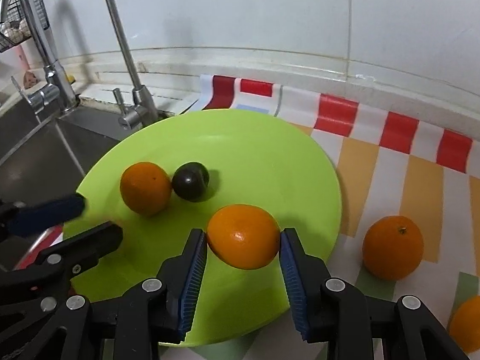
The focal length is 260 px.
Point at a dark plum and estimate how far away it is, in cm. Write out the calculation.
Position in the image: (190, 181)
Endpoints: (184, 200), (195, 162)
Size in pixels = sqrt((195 - 184)^2 + (200 - 162)^2) = 40 px
Physical size ≈ 3.0 cm
Depth = focal length * physical size / size in pixels = 260 * 3.0 / 40 = 19.5 cm
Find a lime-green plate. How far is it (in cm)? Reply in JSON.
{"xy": [260, 145], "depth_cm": 23.0}
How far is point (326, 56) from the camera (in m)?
0.250
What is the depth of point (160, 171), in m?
0.189
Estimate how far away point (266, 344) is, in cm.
12.3
